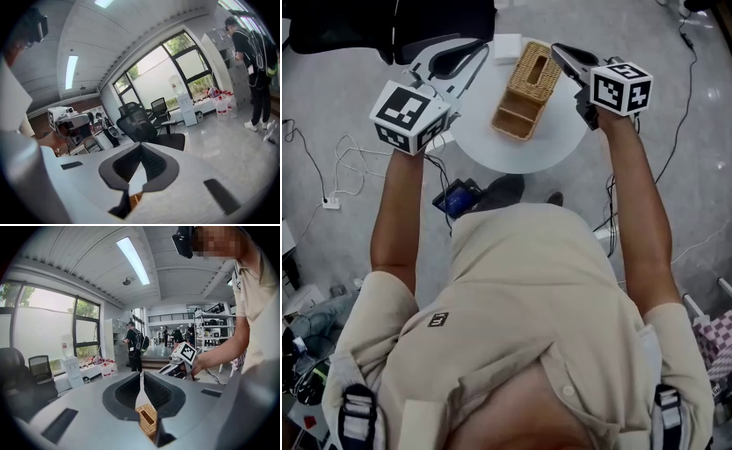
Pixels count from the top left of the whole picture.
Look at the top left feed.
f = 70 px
[request] distance from camera to point (199, 94) in meters?
[reply] 1.62m
[request] how far away is point (91, 81) from point (199, 94)
Use meters.
[reply] 4.08m
[request] For this image, determine the depth of point (99, 111). Use meters.
[reply] 2.94m
[request] between point (191, 59) and point (136, 63) which is further from camera
[reply] point (136, 63)
[request] Which of the two, point (168, 144) or point (129, 56), is further from the camera?
[reply] point (129, 56)
[request] So how far is point (129, 56) from point (136, 63) in meters?
[reply] 0.38m
